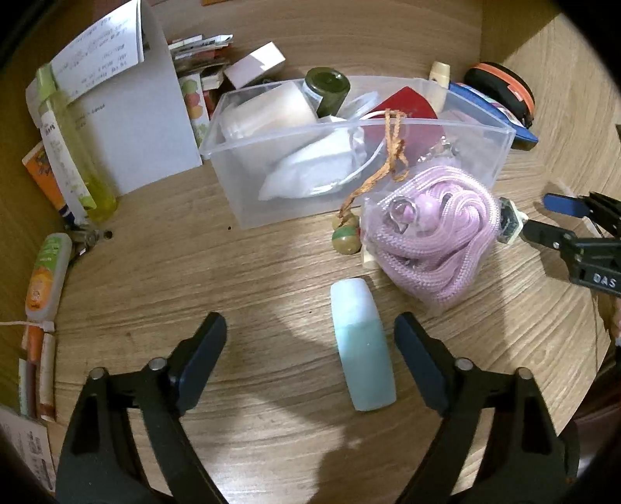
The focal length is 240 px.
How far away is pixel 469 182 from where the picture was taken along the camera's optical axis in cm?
14.8

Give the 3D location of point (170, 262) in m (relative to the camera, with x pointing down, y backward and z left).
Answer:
(0.009, -0.162, 0.109)

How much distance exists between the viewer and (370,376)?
0.321 ft

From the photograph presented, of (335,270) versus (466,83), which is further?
(466,83)

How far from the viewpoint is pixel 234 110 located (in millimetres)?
157

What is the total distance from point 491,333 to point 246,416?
0.496 ft

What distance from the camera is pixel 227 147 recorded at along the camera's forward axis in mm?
118

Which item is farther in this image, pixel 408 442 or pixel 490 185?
pixel 490 185

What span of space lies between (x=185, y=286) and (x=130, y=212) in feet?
0.47

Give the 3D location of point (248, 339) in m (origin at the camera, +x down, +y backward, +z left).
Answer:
(0.050, -0.125, 0.035)

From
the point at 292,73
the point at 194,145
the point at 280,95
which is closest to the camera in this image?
the point at 280,95

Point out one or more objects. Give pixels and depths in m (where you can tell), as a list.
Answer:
- white pouch [314,170]: 0.150 m
- dark green jar [328,90]: 0.170 m
- cream roll [271,106]: 0.149 m
- clear box [248,190]
- counter [193,279]: 0.152 m
- orange cord [392,154]

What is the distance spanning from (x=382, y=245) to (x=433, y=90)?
25.3cm

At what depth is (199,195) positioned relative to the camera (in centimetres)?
21.2

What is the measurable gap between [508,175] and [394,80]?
19.3cm

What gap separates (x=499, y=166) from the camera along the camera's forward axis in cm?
17.1

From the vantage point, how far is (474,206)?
5.81 inches

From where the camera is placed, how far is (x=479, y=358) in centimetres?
10.4
